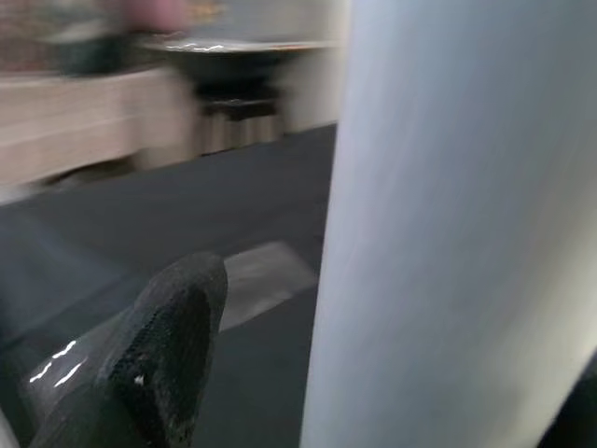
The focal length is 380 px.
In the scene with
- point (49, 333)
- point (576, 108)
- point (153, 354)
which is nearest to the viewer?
point (576, 108)

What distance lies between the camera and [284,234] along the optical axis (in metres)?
0.323

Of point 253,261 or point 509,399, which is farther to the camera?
point 253,261

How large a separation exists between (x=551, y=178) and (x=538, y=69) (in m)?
0.012

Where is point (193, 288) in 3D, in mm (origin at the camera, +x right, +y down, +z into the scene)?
(-22, 15, 80)

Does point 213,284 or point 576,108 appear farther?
point 213,284

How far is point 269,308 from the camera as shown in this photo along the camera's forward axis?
247 mm

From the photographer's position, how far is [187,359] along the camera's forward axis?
7.2 centimetres

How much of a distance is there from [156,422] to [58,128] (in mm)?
1031

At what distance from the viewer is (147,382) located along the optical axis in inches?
2.48

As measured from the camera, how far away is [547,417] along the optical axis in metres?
0.061

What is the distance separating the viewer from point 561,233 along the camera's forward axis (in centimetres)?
4.6

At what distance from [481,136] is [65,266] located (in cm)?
30.6

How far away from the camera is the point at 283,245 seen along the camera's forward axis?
309 mm

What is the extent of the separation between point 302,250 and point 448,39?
269mm

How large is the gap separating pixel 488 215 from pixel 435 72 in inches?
0.71

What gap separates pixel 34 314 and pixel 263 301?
14.3 centimetres

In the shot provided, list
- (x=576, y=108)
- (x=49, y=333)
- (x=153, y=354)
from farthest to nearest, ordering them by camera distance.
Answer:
(x=49, y=333) > (x=153, y=354) > (x=576, y=108)

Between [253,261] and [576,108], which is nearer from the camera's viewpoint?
[576,108]

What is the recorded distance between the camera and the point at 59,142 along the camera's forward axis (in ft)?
2.975

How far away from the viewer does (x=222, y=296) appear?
91 millimetres

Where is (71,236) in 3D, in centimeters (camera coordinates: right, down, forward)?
(-18.6, 1.3, 30.8)

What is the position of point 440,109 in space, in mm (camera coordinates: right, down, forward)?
(16, -12, 42)
